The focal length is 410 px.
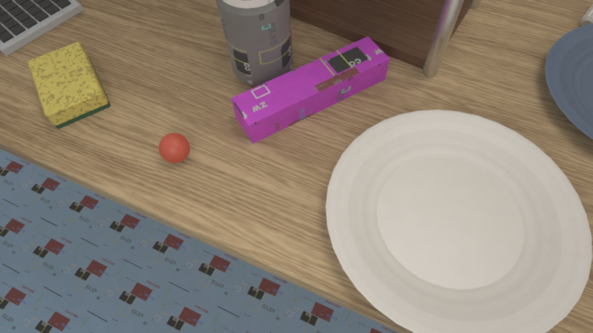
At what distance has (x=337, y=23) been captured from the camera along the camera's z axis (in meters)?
0.58

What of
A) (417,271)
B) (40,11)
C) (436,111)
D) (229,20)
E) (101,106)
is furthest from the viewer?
(40,11)

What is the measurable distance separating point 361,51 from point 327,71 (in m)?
0.06

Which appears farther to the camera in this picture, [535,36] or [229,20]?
[535,36]

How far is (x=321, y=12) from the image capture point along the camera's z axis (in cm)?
58.9

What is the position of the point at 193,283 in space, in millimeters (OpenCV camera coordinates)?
(-309, 353, 1234)

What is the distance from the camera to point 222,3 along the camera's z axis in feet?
1.47

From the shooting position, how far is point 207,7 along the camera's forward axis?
2.067ft

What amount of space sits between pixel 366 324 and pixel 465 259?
2.702 feet

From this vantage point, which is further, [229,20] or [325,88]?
[325,88]

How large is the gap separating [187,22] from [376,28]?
0.28 metres

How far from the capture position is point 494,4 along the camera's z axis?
0.61m

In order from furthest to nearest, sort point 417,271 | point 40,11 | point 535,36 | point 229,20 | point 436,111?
point 40,11 > point 535,36 > point 436,111 > point 229,20 > point 417,271

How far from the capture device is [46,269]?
4.180 feet

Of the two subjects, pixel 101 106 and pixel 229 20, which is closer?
pixel 229 20

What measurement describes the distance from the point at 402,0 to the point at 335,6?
0.318 feet

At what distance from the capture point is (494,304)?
0.38 metres

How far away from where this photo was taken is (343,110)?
0.52m

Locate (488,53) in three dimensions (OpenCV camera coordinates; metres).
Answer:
(0.261, -0.153, 0.559)

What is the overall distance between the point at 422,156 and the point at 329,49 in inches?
8.21

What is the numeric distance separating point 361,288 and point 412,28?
367 millimetres

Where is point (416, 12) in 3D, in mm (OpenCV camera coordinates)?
(170, -219, 581)

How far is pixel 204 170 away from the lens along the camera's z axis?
1.581ft
